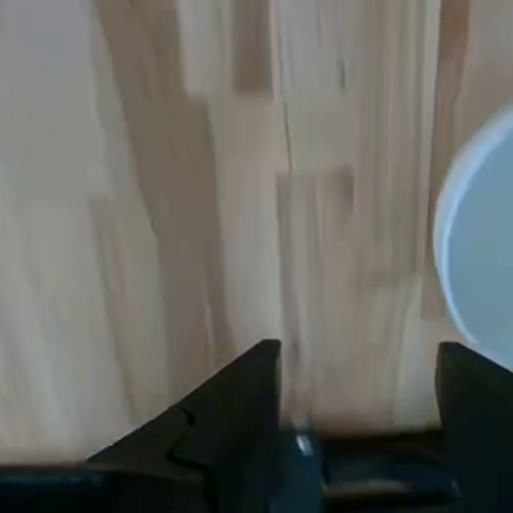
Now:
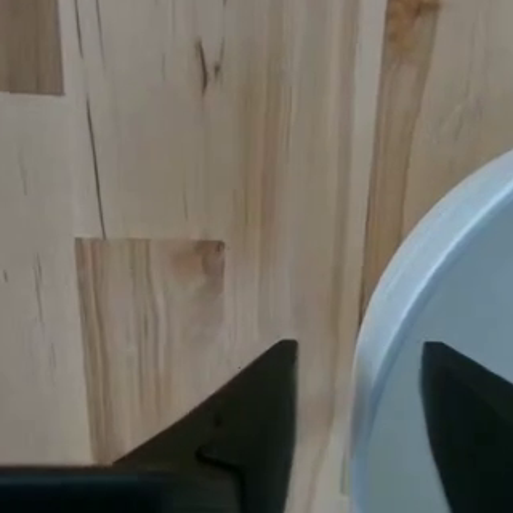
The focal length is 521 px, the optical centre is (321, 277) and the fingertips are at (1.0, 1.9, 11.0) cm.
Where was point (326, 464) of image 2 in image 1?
[411, 303]
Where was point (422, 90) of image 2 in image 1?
[460, 75]
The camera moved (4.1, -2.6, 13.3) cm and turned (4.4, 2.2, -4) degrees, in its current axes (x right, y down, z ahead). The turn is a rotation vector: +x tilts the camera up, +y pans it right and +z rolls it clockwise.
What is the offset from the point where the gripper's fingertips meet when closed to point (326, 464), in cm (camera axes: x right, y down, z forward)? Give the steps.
Same point in image 1: (411, 303)
Lens distortion: small
Corrected for the turn = (411, 303) rotated by (-4.4, -2.2, 4) degrees = (388, 349)
Disparity in y = 349 - 464 = -115 px
Pixels from centre = 349 - 277 = 72 px
Depth = (focal length · move down - pixels from centre · move ahead) / disparity = (521 · (-2.6) - 72 · 13.3) / (-115) = (-1354.6 - 957.6) / (-115) = -2312.2 / (-115) = 20.1 cm
Right of the camera = (x - centre x) · depth / focal length = (326 - 321) · 20.1 / 521 = 0.2 cm
Down from the camera = (y - centre y) · depth / focal length = (464 - 277) · 20.1 / 521 = 7.2 cm
Offset = (right, down, depth) - fingertips = (0.2, 7.2, 20.1) - (1.0, 1.9, 11.0) = (-0.8, 5.3, 9.1) cm
If I closed now, would that point be between the fingertips? no
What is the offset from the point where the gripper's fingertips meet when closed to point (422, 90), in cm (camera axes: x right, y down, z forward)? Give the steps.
Same point in image 1: (460, 75)
Lens distortion: small
Corrected for the turn = (460, 75) rotated by (-4.4, -2.2, 4) degrees = (447, 130)
Disparity in y = 130 - 90 = 40 px
Pixels from centre = 130 - 277 = -147 px
Depth = (focal length · move down - pixels from centre · move ahead) / disparity = (521 · (-2.6) - (-147) · 13.3) / 40 = (-1354.6 - (-1955.1)) / 40 = 600.5 / 40 = 15.0 cm
Right of the camera = (x - centre x) · depth / focal length = (422 - 321) · 15.0 / 521 = 2.9 cm
Down from the camera = (y - centre y) · depth / focal length = (90 - 277) · 15.0 / 521 = -5.4 cm
Offset = (right, down, depth) - fingertips = (2.9, -5.4, 15.0) - (1.0, 1.9, 11.0) = (1.9, -7.3, 4.0) cm
If I closed now, would that point be between the fingertips? no
